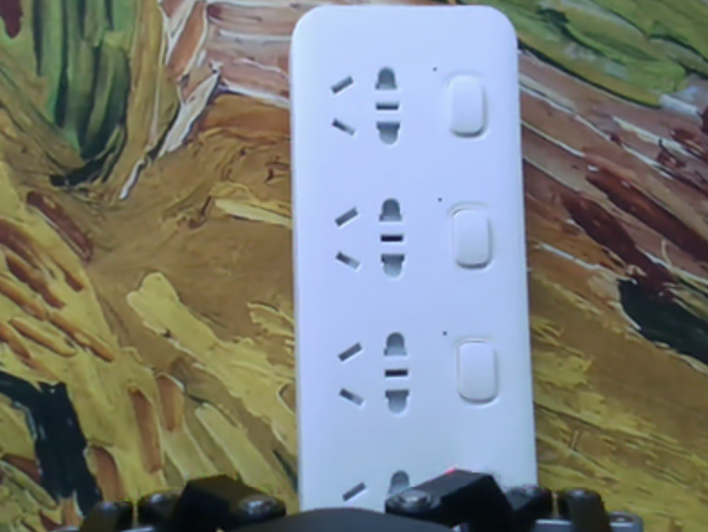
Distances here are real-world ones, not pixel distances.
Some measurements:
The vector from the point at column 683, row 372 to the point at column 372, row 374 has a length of 118 millimeters.
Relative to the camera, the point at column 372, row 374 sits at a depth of 248 millimeters.
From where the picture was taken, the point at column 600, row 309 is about 286 millimeters away.
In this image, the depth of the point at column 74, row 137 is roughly 266 millimeters.
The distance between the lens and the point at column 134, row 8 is 270 millimeters.
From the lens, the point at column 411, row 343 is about 249 millimeters away.
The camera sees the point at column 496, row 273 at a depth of 254 millimeters.
